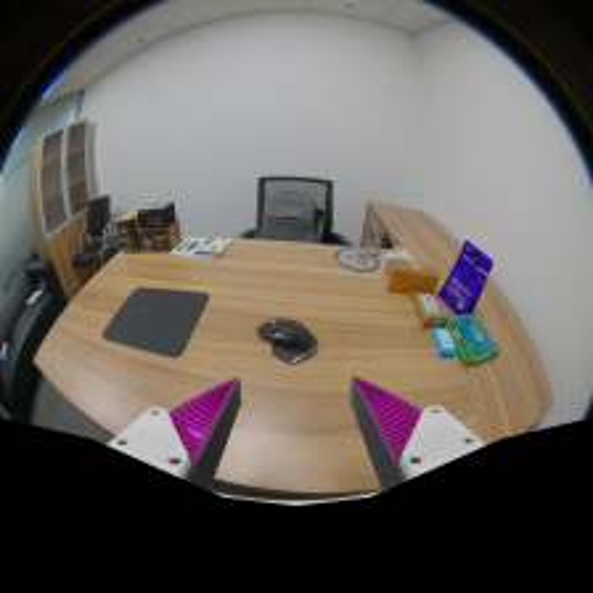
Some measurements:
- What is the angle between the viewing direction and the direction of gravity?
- 51 degrees
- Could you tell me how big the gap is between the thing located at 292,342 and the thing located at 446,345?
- 28.1 centimeters
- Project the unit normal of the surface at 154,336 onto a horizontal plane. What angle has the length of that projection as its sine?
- 0 degrees
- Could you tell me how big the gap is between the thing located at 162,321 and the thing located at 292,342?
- 14.9 centimeters
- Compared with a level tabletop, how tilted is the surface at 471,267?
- 79 degrees
